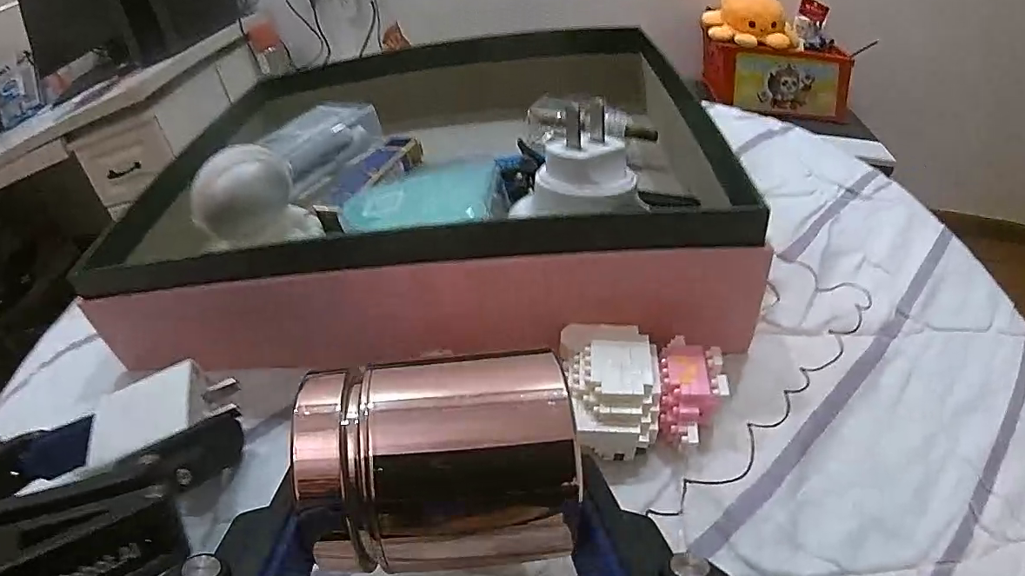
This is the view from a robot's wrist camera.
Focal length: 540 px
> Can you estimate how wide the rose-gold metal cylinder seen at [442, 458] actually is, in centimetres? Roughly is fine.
About 5 centimetres.
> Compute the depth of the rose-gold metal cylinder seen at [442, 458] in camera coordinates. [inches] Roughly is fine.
About 4 inches.
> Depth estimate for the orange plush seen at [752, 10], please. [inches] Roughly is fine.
31 inches, roughly.
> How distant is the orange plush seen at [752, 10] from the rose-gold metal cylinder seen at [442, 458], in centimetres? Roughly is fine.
Roughly 115 centimetres in a straight line.
